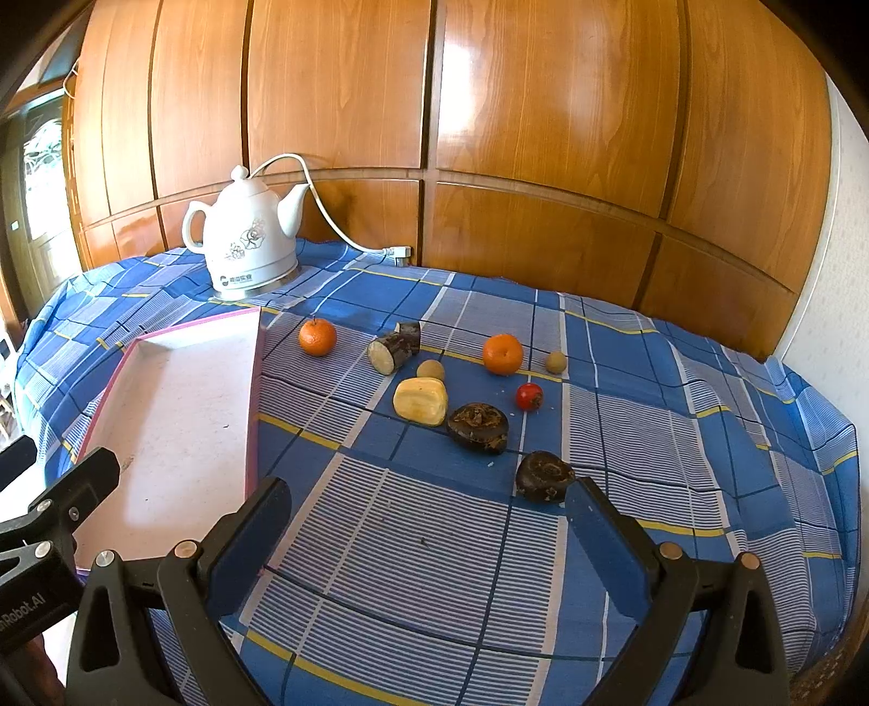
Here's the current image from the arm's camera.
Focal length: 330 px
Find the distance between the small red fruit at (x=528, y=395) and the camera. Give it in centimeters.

Measured from the camera, the small red fruit at (x=528, y=395) is 29.0 centimeters away.

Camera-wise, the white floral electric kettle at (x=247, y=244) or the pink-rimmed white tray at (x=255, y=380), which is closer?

The nearer to the camera, of the white floral electric kettle at (x=247, y=244) and the pink-rimmed white tray at (x=255, y=380), is the pink-rimmed white tray.

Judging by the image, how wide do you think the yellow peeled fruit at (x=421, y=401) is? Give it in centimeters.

For the yellow peeled fruit at (x=421, y=401), the width is 4.8 centimeters.

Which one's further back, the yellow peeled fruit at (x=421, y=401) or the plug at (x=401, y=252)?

Of the yellow peeled fruit at (x=421, y=401) and the plug at (x=401, y=252), the more remote from the camera is the plug.

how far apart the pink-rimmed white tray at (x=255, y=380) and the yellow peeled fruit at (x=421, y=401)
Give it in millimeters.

The vector from the pink-rimmed white tray at (x=255, y=380) to the yellow peeled fruit at (x=421, y=401) has a length of 150 millimeters.

